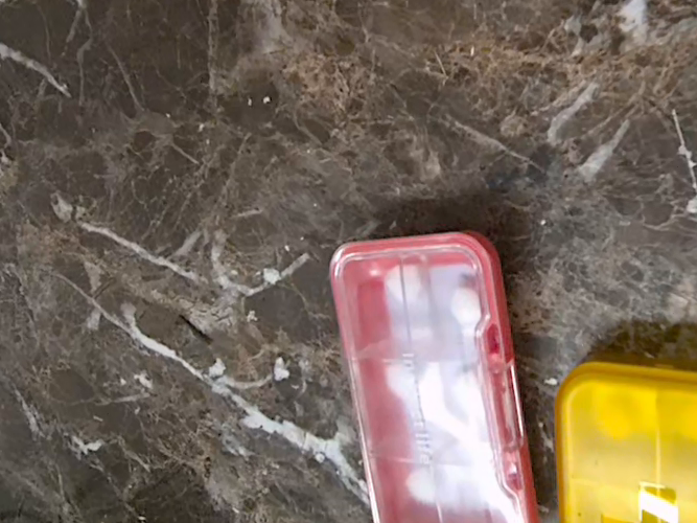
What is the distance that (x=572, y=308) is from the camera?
0.765ft

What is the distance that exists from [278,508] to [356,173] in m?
0.16

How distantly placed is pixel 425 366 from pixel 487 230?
5.0cm

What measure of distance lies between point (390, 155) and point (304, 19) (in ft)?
0.20

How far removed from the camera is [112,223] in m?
0.37

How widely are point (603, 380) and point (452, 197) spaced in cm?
8.1

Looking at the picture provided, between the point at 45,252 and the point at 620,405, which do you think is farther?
the point at 45,252

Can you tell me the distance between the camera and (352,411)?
0.31m

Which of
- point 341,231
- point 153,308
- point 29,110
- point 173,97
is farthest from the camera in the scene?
point 29,110

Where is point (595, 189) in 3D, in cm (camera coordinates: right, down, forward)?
(8.2, -2.2, 21.9)

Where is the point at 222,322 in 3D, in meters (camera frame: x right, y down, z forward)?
(-0.053, 0.025, 0.341)

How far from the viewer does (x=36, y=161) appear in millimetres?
400

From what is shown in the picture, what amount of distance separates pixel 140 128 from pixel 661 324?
9.71 inches

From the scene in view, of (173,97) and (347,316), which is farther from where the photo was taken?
(173,97)

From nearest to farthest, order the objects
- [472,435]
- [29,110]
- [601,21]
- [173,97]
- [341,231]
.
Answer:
[601,21] < [472,435] < [341,231] < [173,97] < [29,110]

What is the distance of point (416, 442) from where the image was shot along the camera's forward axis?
25.7cm

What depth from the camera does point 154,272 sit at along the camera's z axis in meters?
0.36

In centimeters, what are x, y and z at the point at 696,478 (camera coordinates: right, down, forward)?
(10.4, 6.1, 19.8)

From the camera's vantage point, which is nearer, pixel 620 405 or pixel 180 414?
pixel 620 405

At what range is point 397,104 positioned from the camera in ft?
0.85

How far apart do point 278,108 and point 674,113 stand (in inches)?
6.26

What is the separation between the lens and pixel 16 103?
1.311 feet

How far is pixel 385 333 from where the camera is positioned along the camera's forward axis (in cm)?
25.7
